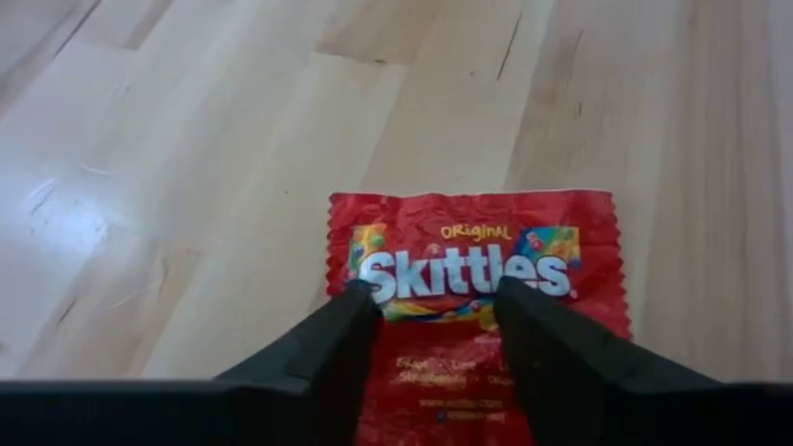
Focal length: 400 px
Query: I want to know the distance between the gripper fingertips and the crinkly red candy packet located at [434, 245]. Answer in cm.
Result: 1.5
